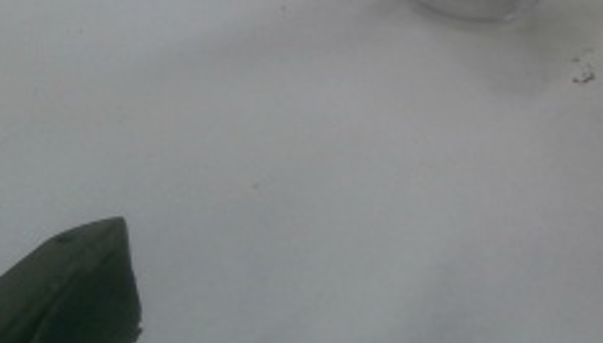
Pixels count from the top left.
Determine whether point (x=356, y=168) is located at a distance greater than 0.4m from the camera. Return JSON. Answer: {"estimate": false}
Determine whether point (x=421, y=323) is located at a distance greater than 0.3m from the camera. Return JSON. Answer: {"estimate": false}
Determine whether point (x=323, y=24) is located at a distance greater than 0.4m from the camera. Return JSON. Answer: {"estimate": false}
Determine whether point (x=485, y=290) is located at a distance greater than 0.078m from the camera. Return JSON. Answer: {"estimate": true}
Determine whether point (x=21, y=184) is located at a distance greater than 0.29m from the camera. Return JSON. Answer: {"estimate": false}
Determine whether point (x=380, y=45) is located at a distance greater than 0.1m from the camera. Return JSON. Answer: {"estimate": true}
